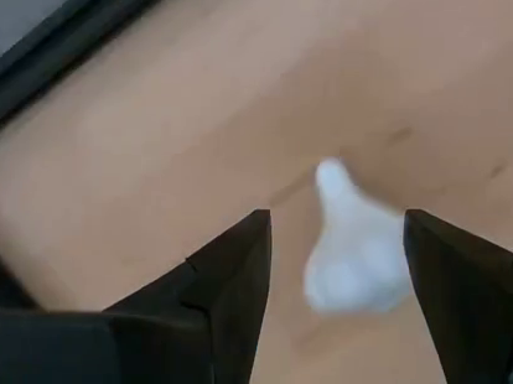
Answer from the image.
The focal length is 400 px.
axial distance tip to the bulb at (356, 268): 51 mm
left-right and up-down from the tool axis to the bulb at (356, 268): 13 mm to the right / 45 mm down
